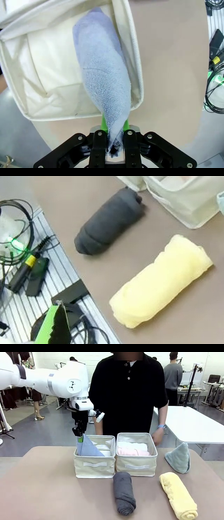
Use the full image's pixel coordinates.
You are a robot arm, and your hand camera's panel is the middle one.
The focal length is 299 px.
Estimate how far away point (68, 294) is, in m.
0.910
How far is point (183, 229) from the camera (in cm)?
71.5
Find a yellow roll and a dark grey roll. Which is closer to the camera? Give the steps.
Yellow roll: at (160, 279), depth ≈ 58.3 cm
Dark grey roll: at (109, 221), depth ≈ 74.3 cm
Depths: 58.3 < 74.3
Closer to the camera: yellow roll
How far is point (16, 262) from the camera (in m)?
1.068
